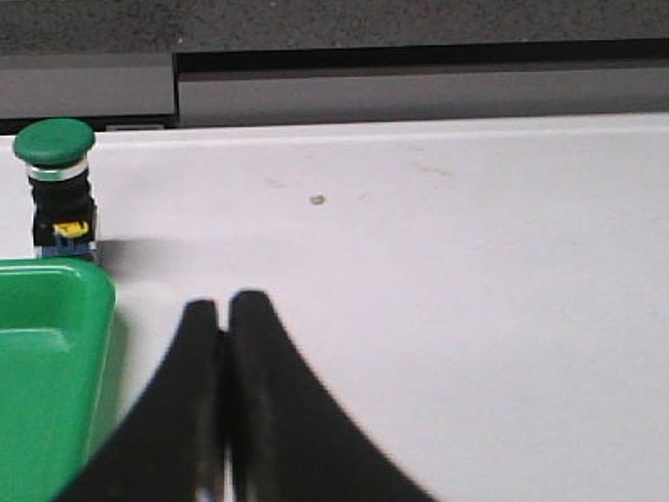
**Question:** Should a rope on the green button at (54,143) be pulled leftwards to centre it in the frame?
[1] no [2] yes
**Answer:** 1

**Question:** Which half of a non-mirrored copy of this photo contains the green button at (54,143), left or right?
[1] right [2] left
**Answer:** 2

